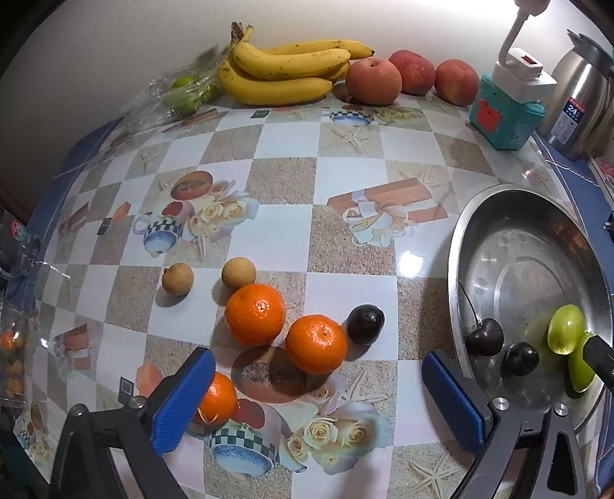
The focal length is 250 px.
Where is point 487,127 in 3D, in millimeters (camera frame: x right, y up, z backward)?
(232, 170, -238)

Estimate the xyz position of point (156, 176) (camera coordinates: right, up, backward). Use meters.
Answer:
(-0.185, 0.094, -0.259)

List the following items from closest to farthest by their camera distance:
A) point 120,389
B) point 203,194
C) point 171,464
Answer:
1. point 171,464
2. point 120,389
3. point 203,194

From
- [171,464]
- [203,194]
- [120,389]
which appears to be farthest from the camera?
[203,194]

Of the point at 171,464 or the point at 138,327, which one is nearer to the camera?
the point at 171,464

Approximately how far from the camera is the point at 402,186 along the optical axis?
0.700 ft

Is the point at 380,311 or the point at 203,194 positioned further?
the point at 203,194

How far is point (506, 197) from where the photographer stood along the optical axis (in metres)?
0.17

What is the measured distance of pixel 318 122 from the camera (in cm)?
26.7

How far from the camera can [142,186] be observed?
25.6cm

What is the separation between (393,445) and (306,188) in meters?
0.22

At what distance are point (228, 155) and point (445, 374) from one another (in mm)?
274

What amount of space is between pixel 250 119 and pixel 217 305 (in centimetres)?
23.7

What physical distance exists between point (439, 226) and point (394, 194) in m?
0.05

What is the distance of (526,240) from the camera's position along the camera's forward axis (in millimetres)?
176

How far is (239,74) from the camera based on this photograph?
28.3 cm

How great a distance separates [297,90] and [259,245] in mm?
217

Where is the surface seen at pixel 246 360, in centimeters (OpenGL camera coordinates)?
(-4.3, -7.6, -15.8)

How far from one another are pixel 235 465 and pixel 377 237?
0.670 feet

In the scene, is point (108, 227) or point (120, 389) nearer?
point (120, 389)

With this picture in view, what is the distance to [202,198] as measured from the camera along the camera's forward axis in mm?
231

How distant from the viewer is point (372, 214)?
0.20 m

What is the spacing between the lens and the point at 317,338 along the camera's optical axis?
0.435 ft
